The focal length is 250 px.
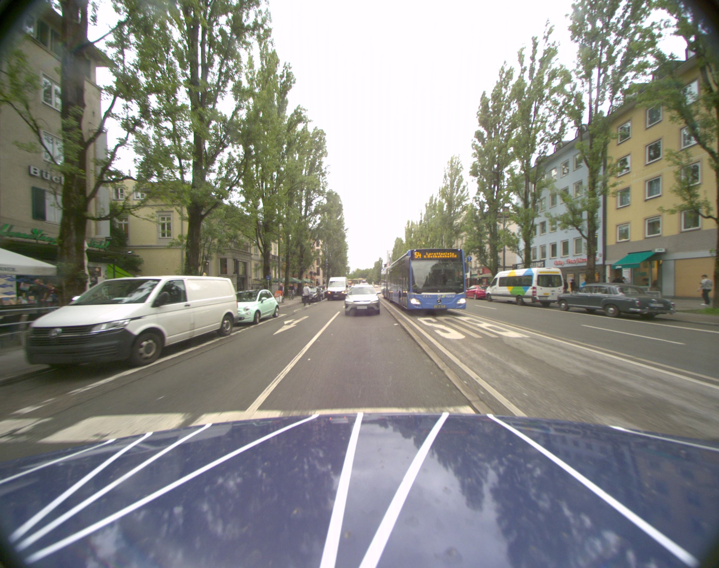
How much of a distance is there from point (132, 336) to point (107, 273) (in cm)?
1613

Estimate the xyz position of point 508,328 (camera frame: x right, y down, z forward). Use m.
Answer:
(4.84, 1.37, 8.28)

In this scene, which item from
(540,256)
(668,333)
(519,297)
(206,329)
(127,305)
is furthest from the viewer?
(540,256)

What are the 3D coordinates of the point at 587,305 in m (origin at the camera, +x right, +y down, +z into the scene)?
(11.09, 0.90, 12.39)

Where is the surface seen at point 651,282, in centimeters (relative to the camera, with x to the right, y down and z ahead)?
(2272, -37, 1977)

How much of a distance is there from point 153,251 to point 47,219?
12.3 m

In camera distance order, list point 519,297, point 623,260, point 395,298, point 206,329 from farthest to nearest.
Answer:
point 623,260 > point 519,297 > point 395,298 > point 206,329

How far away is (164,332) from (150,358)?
60 cm

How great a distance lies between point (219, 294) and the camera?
804 cm

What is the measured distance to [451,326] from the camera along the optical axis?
870cm

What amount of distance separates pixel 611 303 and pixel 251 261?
33082 mm

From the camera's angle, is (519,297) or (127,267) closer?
(519,297)

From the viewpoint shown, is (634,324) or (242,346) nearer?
(242,346)

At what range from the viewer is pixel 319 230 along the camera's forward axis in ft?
121

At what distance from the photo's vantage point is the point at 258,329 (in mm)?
10206

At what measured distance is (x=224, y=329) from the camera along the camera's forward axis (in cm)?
814

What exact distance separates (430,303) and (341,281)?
17.5m

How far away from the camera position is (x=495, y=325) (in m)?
8.98

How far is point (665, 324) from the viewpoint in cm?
1014

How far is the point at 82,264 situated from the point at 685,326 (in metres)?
22.5

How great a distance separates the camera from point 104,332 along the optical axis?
4684 mm

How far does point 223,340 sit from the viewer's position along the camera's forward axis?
26.8ft

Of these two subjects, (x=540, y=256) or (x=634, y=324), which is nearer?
(x=634, y=324)
